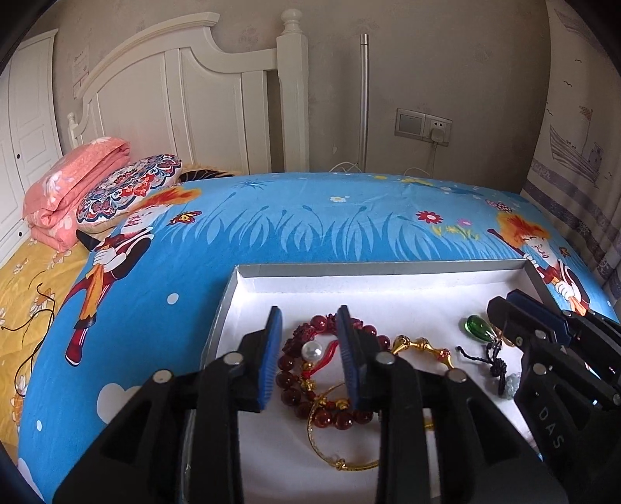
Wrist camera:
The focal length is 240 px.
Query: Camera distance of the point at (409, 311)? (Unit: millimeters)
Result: The camera is 174 millimeters from the point at (409, 311).
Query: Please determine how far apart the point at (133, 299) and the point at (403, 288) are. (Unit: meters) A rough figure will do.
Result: Approximately 0.25 meters.
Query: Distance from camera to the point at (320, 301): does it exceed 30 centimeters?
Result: No.
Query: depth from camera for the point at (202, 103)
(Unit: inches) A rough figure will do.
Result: The camera is 25 inches from the point at (202, 103).
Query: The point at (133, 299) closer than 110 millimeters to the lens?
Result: No.
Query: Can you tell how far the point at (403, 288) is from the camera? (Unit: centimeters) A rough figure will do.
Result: 19 centimeters, roughly.
